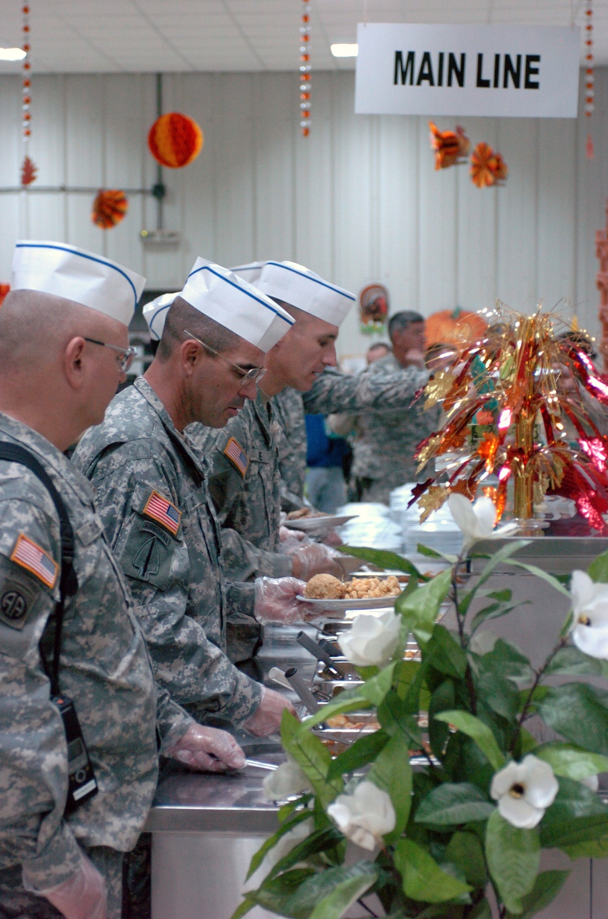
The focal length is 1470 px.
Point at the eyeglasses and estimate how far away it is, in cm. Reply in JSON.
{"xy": [240, 370], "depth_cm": 317.5}
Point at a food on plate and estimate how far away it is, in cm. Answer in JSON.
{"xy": [351, 588], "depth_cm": 359.3}
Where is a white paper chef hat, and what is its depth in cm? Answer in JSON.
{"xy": [77, 277], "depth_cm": 257.6}
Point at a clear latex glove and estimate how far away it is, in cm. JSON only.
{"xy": [208, 750], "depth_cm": 273.6}
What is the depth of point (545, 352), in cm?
311.7
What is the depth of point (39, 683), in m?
2.372
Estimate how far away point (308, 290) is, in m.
4.254
